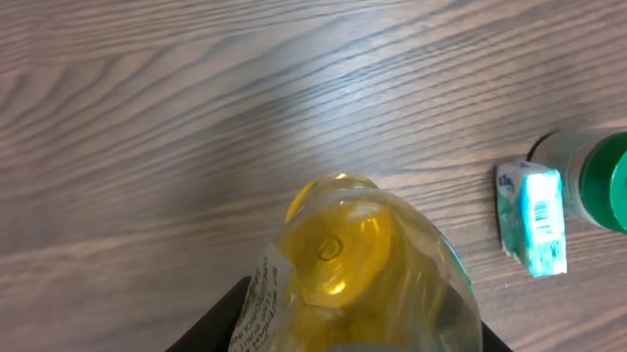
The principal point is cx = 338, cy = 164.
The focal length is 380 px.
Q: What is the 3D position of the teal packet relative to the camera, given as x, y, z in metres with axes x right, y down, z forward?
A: (0.128, 0.012, 0.252)
